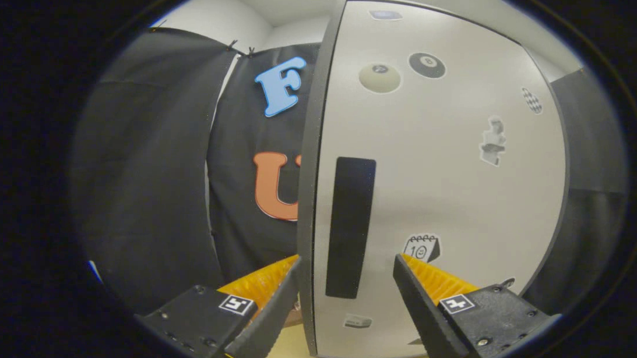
Of the two, point x=256, y=308 and point x=446, y=238, which is closest to the camera?
=> Point x=256, y=308.
does point x=434, y=301 sit closer to the lens than point x=261, y=291 does
Return a boolean.
=> True
Estimate the camera's range to point x=450, y=218.
=> Approximately 5.9 inches.
In this picture, how far from the camera is point x=406, y=287?
=> Approximately 4.1 inches.
